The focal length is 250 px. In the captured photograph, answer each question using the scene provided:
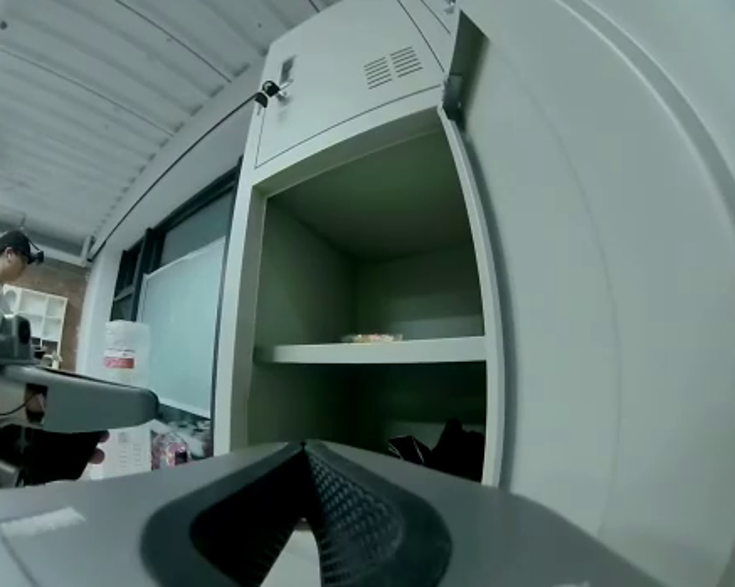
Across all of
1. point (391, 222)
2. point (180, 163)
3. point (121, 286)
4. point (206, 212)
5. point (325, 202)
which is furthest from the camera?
point (121, 286)

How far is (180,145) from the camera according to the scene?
1.48m

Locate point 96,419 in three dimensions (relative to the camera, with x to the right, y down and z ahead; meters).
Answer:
(-0.150, 0.071, 0.082)

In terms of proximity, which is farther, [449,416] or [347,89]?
[449,416]

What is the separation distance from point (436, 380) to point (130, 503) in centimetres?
54.3

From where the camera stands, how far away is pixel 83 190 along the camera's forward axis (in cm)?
158.4

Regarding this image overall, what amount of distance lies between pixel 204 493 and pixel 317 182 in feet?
1.07

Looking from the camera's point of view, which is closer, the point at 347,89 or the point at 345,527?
the point at 345,527

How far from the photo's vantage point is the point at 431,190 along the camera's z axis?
347 mm

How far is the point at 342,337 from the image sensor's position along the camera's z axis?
0.52 m

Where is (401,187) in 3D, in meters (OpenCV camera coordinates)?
(0.047, -0.140, 0.335)

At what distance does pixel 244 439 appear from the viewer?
9.11 inches

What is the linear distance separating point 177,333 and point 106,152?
179.0cm

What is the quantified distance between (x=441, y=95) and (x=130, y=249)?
4.06 meters

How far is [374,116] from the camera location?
245 millimetres

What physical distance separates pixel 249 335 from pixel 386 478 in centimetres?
23.9

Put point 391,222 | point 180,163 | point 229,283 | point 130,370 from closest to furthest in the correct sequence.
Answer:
point 229,283
point 391,222
point 130,370
point 180,163

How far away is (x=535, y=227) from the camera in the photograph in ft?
0.46

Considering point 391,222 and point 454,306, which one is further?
point 454,306

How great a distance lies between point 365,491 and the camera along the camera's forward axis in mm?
64

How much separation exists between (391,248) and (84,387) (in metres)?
0.52

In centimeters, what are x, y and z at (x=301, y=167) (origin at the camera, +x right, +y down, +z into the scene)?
(-7.2, -15.2, 28.3)

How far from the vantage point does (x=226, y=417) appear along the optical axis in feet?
0.73
